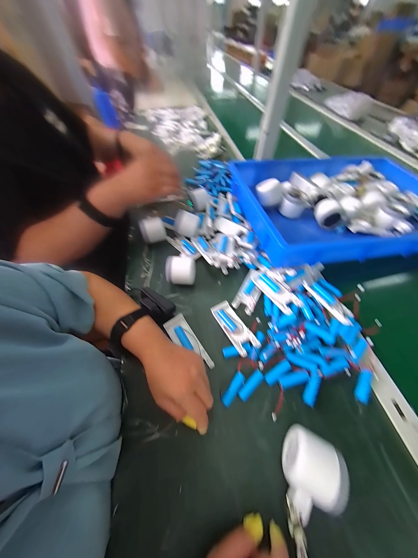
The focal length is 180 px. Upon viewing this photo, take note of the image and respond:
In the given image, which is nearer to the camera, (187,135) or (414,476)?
(414,476)

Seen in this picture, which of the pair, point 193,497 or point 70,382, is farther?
point 193,497

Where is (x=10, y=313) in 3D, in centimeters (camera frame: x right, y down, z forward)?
(-20.6, 3.6, 18.4)

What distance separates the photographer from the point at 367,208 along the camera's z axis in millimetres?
485

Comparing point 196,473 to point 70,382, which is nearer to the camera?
point 70,382

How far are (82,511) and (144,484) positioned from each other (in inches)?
2.77

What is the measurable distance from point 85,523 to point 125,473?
5.1cm

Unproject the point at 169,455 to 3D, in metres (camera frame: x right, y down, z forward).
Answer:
(-0.056, 0.249, 0.250)

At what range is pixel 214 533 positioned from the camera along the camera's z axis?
0.208 m

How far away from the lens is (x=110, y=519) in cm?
21.0

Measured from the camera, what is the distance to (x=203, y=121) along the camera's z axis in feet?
3.029

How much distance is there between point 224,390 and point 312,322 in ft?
0.643

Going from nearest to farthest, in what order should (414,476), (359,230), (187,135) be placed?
(414,476)
(359,230)
(187,135)

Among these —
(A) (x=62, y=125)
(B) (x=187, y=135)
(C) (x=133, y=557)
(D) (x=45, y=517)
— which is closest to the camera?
(D) (x=45, y=517)

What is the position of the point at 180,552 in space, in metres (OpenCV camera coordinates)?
(-0.032, 0.309, 0.201)

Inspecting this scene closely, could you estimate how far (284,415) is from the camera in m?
0.271

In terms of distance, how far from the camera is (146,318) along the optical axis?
30.1 centimetres

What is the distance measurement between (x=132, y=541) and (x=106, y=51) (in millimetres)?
1962

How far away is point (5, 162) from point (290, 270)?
2.100 ft

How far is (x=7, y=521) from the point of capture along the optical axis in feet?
0.466

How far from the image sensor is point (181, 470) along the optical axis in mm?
243

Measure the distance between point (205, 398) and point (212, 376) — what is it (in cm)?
5.2

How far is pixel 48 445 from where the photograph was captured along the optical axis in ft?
0.571
